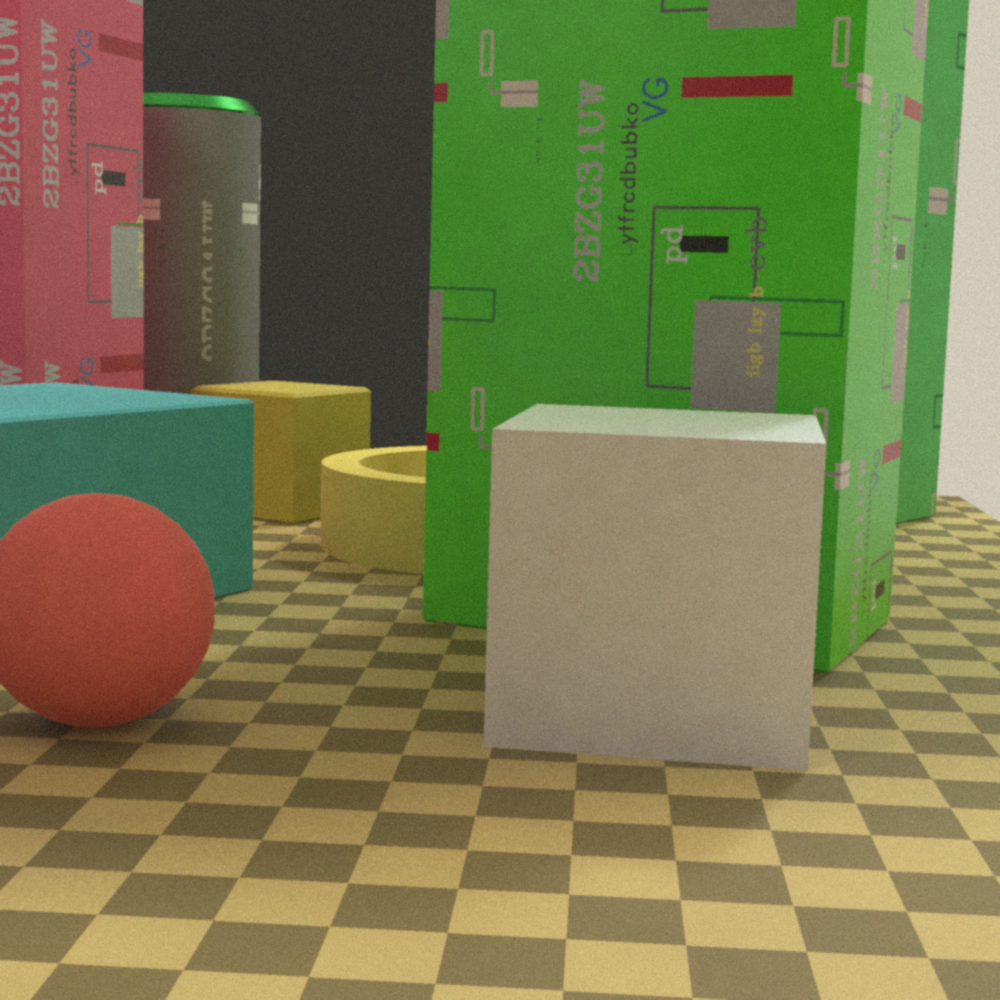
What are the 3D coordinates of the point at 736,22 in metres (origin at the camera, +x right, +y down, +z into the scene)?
(0.047, -0.095, 0.325)

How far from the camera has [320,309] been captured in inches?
37.68

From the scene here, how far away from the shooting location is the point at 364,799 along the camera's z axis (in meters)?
0.247

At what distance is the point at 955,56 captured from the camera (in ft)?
1.750

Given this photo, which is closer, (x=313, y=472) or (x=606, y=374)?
(x=606, y=374)

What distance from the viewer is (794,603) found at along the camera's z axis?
0.264m

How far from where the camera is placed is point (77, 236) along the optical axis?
467 millimetres

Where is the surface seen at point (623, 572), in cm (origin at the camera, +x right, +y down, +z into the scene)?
(2.0, 1.2, 26.8)

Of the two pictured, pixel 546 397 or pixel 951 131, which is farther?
pixel 951 131

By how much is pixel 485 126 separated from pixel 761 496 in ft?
0.415

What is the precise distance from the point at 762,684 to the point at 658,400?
9.1 cm

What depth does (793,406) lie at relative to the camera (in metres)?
0.329

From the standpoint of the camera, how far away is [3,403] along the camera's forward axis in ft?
1.197

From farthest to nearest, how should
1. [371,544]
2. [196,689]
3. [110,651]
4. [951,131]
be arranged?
[951,131]
[371,544]
[196,689]
[110,651]

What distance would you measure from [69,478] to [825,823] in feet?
0.598

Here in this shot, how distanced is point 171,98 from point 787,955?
417 mm

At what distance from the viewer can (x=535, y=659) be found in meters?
0.272
